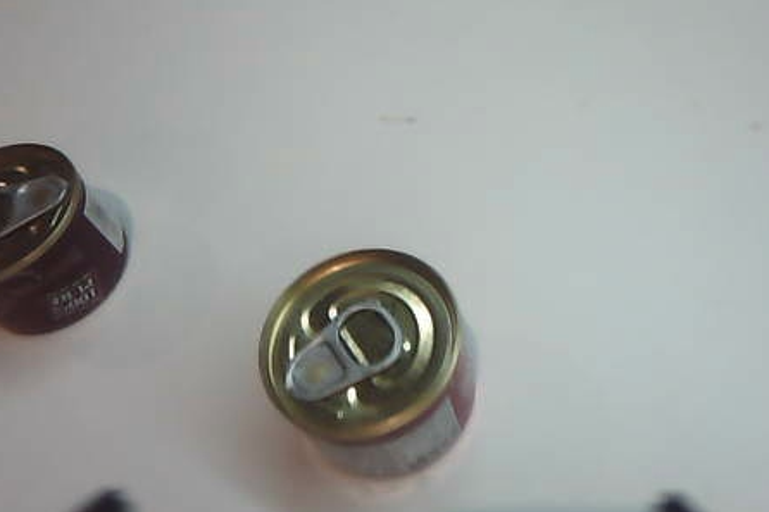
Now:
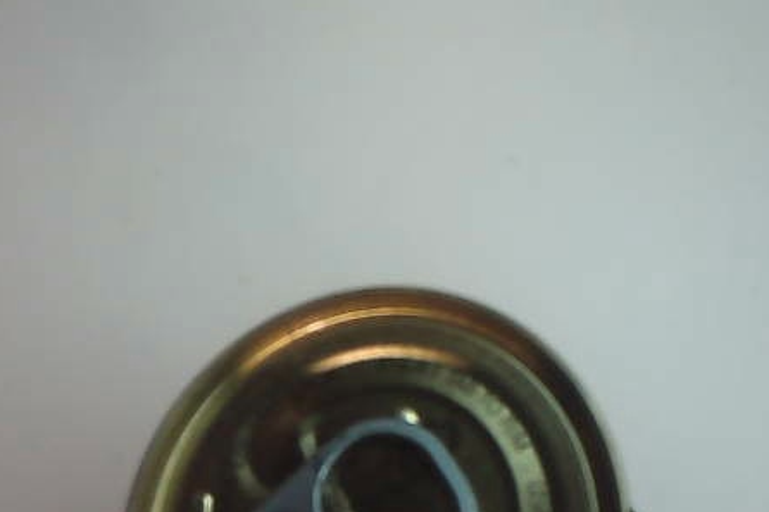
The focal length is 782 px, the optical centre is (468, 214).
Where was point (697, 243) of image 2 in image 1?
[258, 53]
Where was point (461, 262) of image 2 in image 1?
[109, 105]
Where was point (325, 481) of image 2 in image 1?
moved
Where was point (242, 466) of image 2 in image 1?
moved
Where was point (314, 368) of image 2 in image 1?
moved
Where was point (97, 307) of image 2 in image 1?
out of view
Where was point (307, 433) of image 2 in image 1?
moved
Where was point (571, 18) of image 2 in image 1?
out of view
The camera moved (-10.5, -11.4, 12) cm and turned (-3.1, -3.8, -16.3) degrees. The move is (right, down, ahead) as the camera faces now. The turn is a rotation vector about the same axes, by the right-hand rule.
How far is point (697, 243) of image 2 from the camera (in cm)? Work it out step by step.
Match in image 1: (258, 53)
Lens distortion: small
Without the rotation = (258, 53) rotated by (3.1, 3.8, 16.3) degrees = (369, -34)
Shift in x = 369 - 697 = -328 px
Pixels from centre = 369 - 468 = -99 px
Depth = (focal length * move right - pixels from centre * move ahead) / shift = (782 * (-10.5) - (-99) * 12) / (-328) = (-8211 - (-1188)) / (-328) = -7023 / (-328) = 21.4 cm
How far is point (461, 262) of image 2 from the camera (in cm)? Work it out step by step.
Match in image 1: (109, 105)
Lens distortion: small
Without the rotation = (109, 105) rotated by (3.1, 3.8, 16.3) degrees = (215, -23)
Shift in y = -23 - 262 = -285 px
Pixels from centre = -23 - 214 = -237 px
Depth = (focal length * move down - pixels from centre * move ahead) / shift = (782 * (-11.4) - (-237) * 12) / (-285) = (-8914.8 - (-2844)) / (-285) = -6070.8 / (-285) = 21.3 cm
